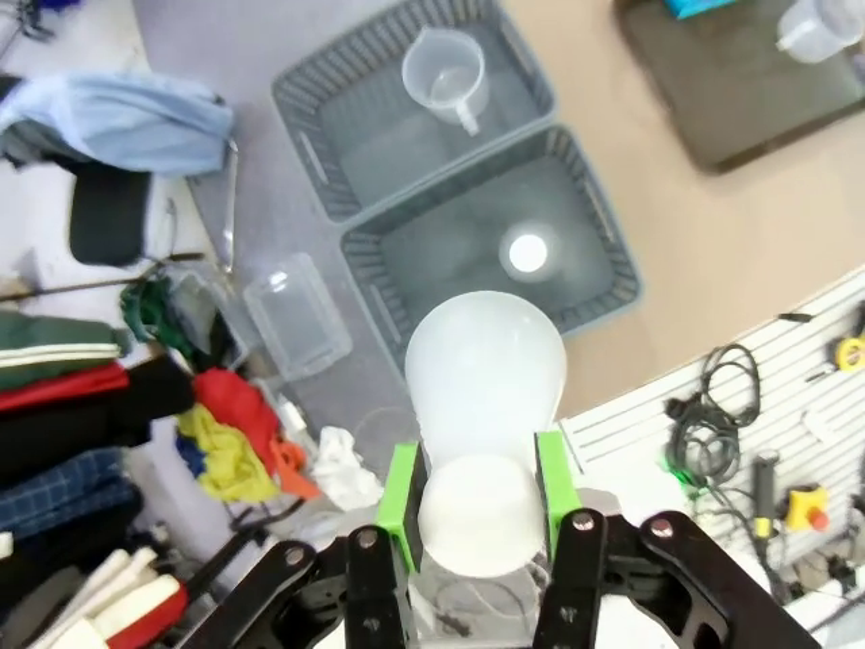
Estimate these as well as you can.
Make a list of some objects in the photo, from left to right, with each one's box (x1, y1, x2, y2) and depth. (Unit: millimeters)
1. light blue cloth: [0, 73, 234, 176], 1222 mm
2. red cloth: [0, 362, 130, 411], 1124 mm
3. black office chair: [0, 73, 153, 266], 1353 mm
4. clear plastic container: [166, 261, 262, 370], 1604 mm
5. yellow cloth: [177, 404, 280, 503], 1553 mm
6. red cloth: [193, 369, 280, 475], 1582 mm
7. clear plastic container: [243, 253, 353, 381], 1705 mm
8. gray plastic basket: [273, 0, 554, 222], 662 mm
9. gray plastic basket: [342, 126, 642, 368], 668 mm
10. clear measuring cup: [401, 27, 489, 135], 592 mm
11. dark gray tray: [614, 0, 865, 173], 544 mm
12. black cable: [665, 343, 761, 488], 756 mm
13. red emergency stop button: [807, 508, 830, 531], 653 mm

